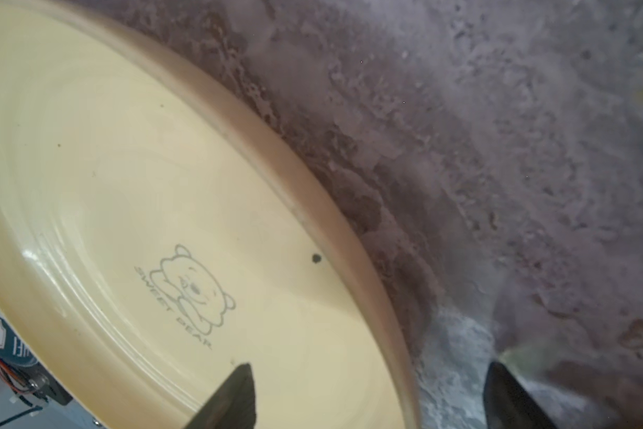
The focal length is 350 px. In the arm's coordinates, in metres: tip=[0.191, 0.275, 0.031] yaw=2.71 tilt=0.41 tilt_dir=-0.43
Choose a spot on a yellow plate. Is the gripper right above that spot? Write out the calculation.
Yellow plate: pixel (159, 245)
Where the gripper would land: (388, 326)
Offset right in the image: about -0.088 m
Offset up in the image: about 0.008 m
Image right, in the arm's axes = (cos(yaw), sin(yaw)) = (cos(2.71), sin(2.71)) = (-0.908, 0.418)
Image up, in the arm's axes = (-sin(yaw), cos(yaw)) = (-0.418, -0.908)
Move = offset right * image right + offset up * image up = -0.088 * (-0.908, 0.418) + 0.008 * (-0.418, -0.908) = (0.077, -0.044) m
New position = tip + move = (0.191, 0.275) + (0.077, -0.044) = (0.268, 0.231) m
Distance to move = sqrt(0.077^2 + (-0.044)^2) = 0.089 m
Lined up (within 0.02 m)? 0.089 >= 0.02, so no
